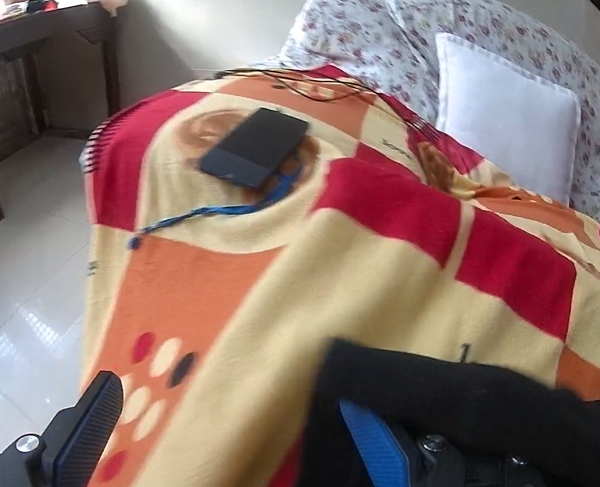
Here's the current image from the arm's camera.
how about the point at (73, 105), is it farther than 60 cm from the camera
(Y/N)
Y.
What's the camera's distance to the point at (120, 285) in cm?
That's 34.8 cm.
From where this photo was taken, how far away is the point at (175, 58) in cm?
Looks like 124.2 cm.
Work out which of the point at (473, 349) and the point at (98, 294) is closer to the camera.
That would be the point at (473, 349).
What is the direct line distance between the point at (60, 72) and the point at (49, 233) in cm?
Roughly 114.5 cm in a straight line.
